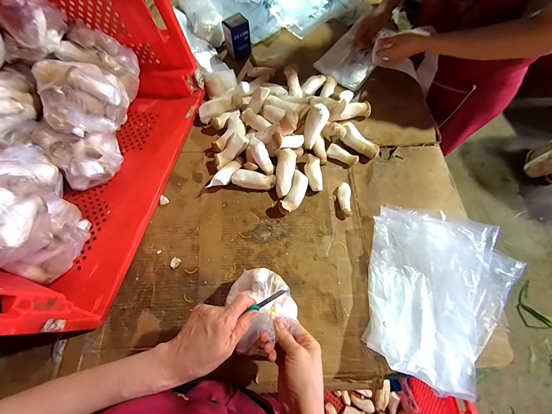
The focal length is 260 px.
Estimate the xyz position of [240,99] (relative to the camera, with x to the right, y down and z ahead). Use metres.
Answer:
(-0.091, -0.275, 0.655)

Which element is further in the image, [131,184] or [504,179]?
[504,179]

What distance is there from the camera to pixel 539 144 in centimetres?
157.9

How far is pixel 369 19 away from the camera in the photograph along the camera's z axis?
2.503ft

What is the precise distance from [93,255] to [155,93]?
423mm

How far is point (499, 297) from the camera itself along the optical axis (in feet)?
1.61

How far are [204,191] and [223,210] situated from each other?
70 millimetres

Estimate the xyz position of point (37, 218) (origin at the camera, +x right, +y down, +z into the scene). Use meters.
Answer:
(-0.377, 0.018, 0.405)

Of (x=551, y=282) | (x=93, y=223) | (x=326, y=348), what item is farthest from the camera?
(x=551, y=282)

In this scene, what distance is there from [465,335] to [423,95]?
0.62 meters

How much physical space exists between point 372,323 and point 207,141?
21.98 inches

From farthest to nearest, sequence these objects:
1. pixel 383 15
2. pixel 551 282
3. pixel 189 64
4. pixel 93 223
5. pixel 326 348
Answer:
pixel 551 282, pixel 383 15, pixel 189 64, pixel 93 223, pixel 326 348

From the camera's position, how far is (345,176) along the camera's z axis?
0.63 meters

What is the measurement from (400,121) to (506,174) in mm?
1414

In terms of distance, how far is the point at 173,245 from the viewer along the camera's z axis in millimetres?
555

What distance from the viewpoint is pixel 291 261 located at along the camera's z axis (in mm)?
548

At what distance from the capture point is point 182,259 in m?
0.54

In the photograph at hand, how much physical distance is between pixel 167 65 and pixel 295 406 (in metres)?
0.73

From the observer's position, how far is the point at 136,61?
0.60 metres

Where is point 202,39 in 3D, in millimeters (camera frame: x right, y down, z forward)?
(-207, -472, 724)

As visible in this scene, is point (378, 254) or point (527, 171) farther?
point (527, 171)

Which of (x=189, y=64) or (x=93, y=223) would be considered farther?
(x=189, y=64)

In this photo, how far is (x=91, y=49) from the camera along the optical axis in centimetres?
51.9
